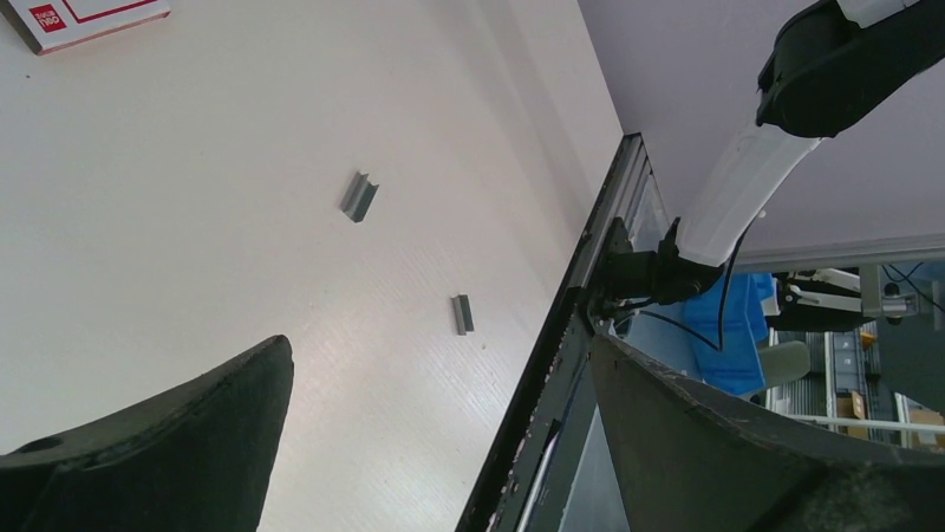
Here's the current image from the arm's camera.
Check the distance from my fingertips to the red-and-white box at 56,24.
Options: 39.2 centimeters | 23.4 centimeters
23.4 centimeters
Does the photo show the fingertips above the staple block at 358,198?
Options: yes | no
no
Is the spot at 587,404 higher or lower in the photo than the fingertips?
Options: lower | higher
lower
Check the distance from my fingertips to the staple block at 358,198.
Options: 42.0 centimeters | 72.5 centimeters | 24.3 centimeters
24.3 centimeters
